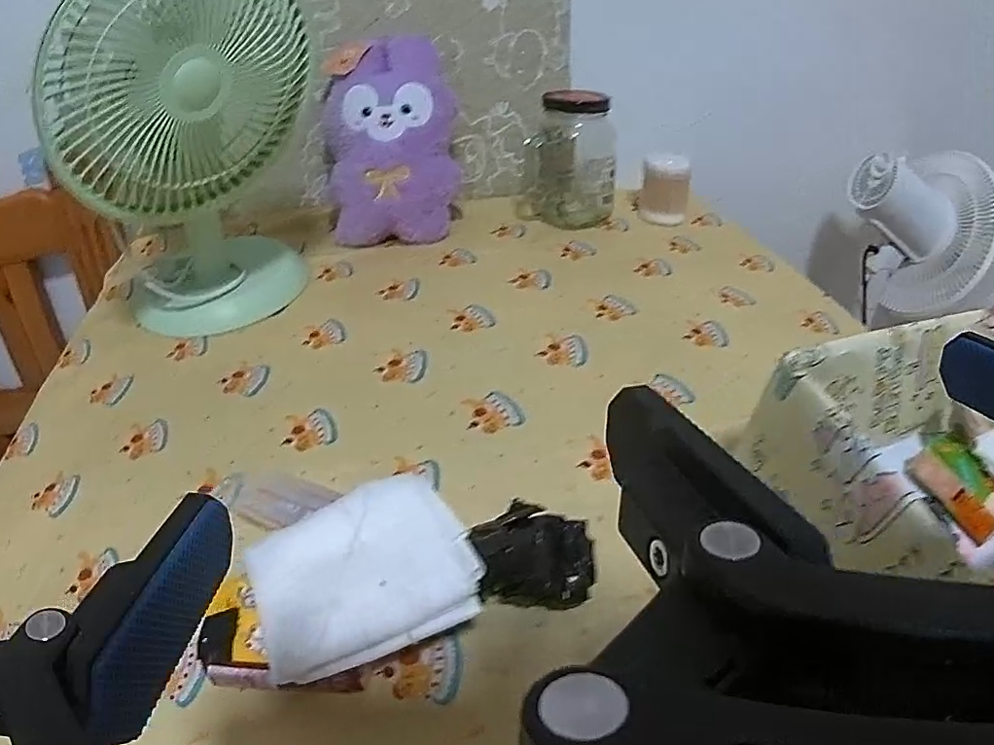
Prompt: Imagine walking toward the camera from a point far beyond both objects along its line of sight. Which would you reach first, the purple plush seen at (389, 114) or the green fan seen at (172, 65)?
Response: the purple plush

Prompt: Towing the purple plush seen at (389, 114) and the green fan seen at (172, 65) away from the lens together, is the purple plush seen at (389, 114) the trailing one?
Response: no

